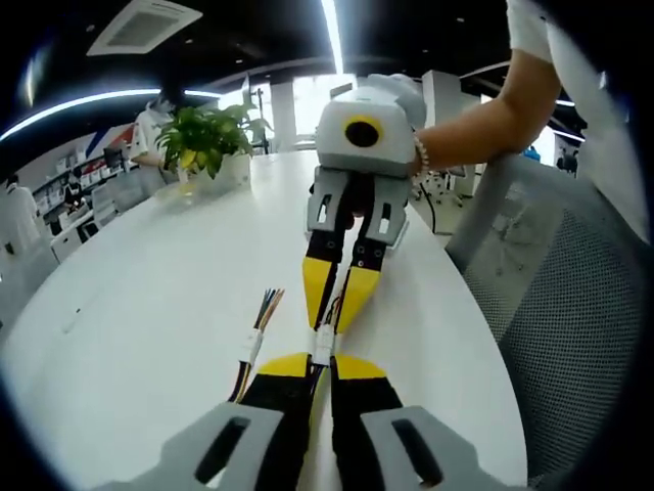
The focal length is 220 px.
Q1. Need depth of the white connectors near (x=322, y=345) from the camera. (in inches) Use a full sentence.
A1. In camera coordinates, the white connectors near (x=322, y=345) has a depth of 5.1 in.

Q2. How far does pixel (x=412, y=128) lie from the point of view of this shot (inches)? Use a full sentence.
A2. From where the picture was taken, pixel (x=412, y=128) is about 5.5 in away.

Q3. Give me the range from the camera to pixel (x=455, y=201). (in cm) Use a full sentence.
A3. Along the camera's viewing axis, pixel (x=455, y=201) is 283.6 cm out.

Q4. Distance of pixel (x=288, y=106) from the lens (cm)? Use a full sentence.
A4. Pixel (x=288, y=106) sits 452.9 cm from the camera.

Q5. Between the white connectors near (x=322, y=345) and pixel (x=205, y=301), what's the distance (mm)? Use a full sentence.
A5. The estimated distance from pixel (x=205, y=301) to the white connectors near (x=322, y=345) is 164 mm.

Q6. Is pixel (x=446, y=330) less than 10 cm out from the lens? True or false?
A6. false

